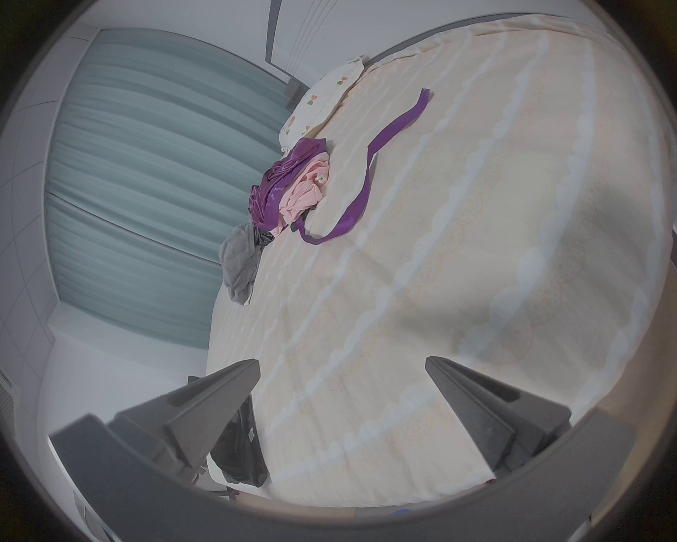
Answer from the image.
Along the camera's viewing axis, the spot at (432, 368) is 0.081m out.
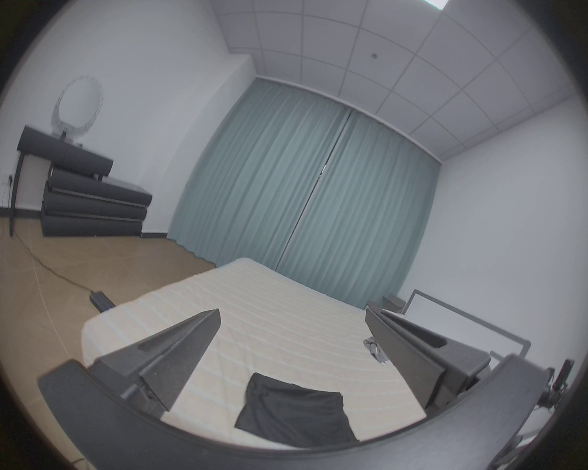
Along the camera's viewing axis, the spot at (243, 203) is 1.911m out.
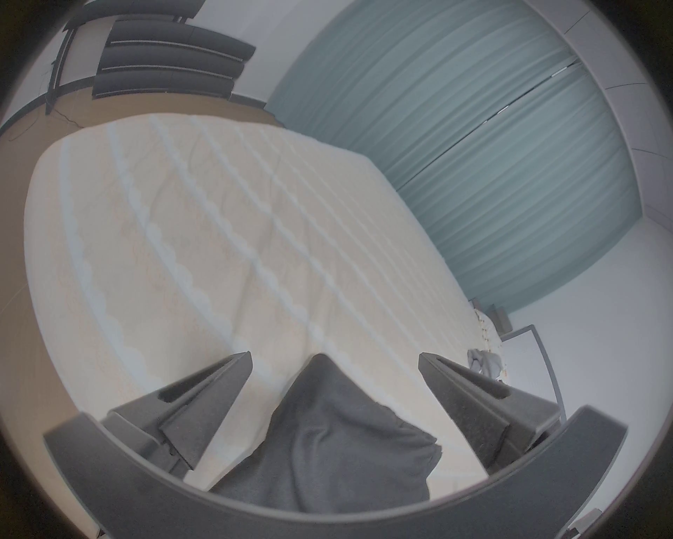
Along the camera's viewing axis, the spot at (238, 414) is 0.117m out.
